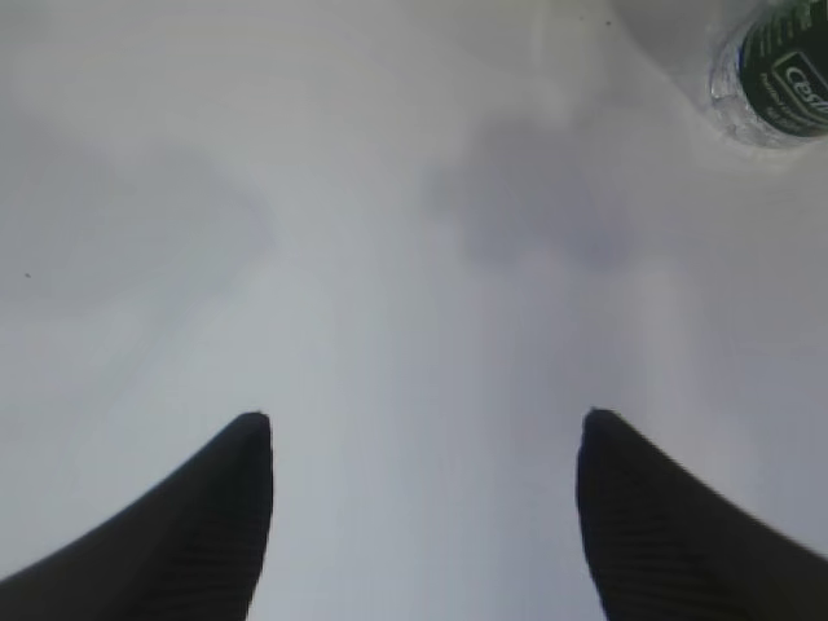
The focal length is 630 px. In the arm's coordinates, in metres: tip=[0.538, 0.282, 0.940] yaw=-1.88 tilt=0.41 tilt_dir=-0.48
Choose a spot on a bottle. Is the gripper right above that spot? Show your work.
Bottle: at (776, 71)
Spot straight below the gripper: (393, 372)
Gap right in the picture ≈ 0.145 m
Gap up in the picture ≈ 0.121 m
Picture right, in the arm's axes = (cos(yaw), sin(yaw)) = (cos(-1.88), sin(-1.88)) = (-0.304, -0.953)
Picture up, in the arm's axes = (-sin(yaw), cos(yaw)) = (0.953, -0.304)
Move = gap right * picture right + gap up * picture up = 0.145 * (-0.304, -0.953) + 0.121 * (0.953, -0.304) = (0.071, -0.175) m
Target = tip + move = (0.538, 0.282) + (0.071, -0.175) = (0.609, 0.107) m
Length of the move = sqrt(0.071^2 + (-0.175)^2) = 0.189 m
Lined up (within 0.02 m)? 0.189 >= 0.02, so no
